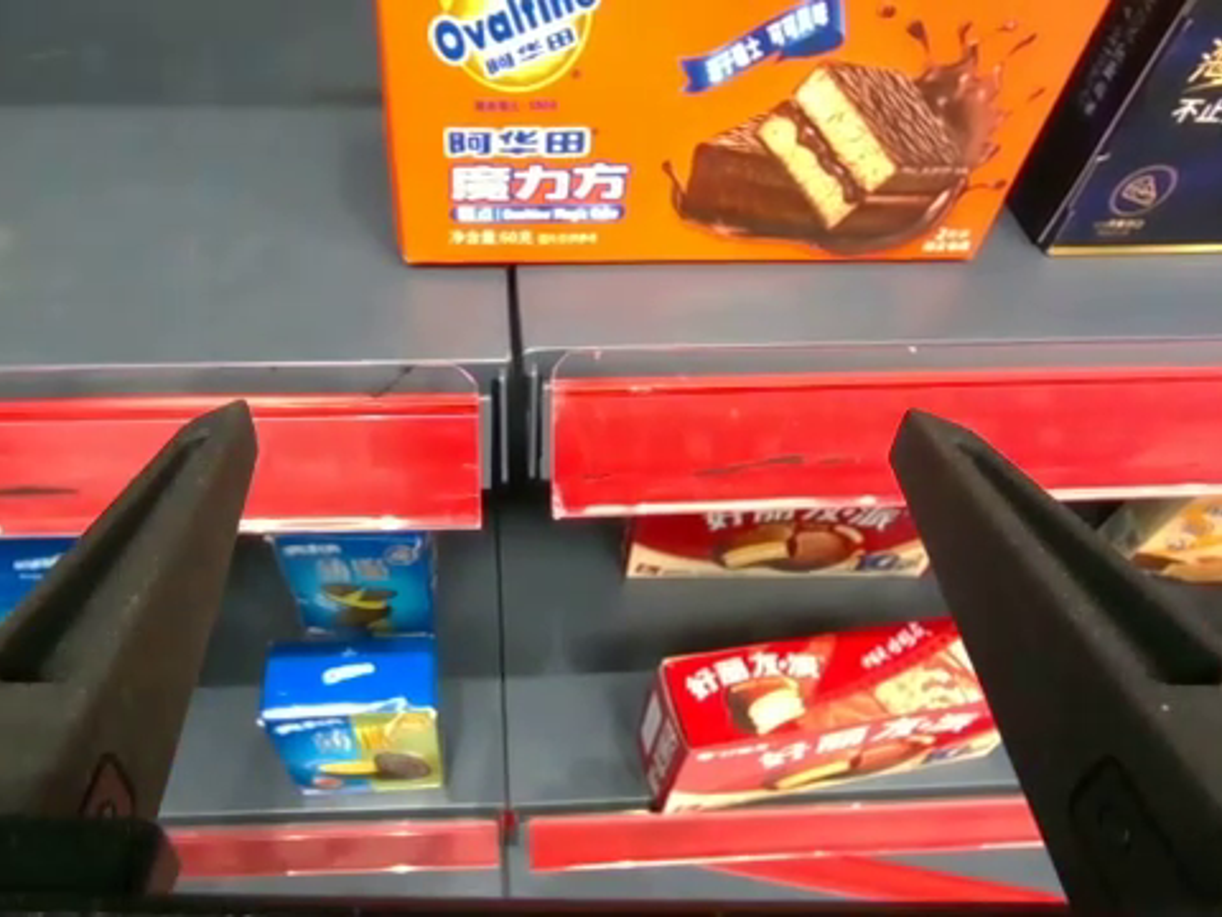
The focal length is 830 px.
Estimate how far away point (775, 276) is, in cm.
25.1
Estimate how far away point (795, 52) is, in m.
0.206
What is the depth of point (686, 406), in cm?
22.9
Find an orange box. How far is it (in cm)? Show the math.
Pixel: (729, 126)
Opposite edges: (385, 132), (1037, 132)
Size in pixels = 1037 - 385 = 652 px
Physical size: about 17.4 cm
Depth = focal length * physical size / size in pixels = 830 * 17.4 / 652 = 22.2 cm
